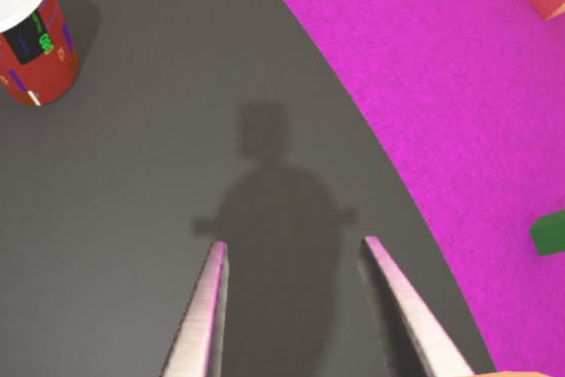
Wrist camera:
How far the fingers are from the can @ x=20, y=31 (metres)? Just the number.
0.219
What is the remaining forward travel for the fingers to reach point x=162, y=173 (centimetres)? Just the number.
16.7
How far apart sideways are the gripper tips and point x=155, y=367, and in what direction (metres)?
left 0.086
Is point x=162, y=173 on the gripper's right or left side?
left
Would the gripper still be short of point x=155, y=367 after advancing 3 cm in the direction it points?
Yes
